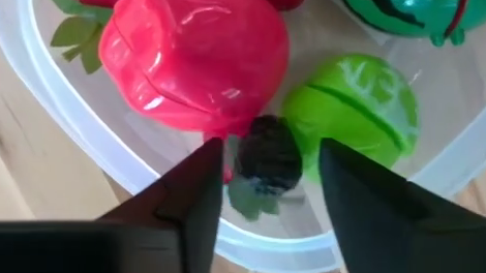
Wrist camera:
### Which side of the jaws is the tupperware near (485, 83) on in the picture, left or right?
right

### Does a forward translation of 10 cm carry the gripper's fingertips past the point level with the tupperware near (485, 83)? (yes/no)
yes

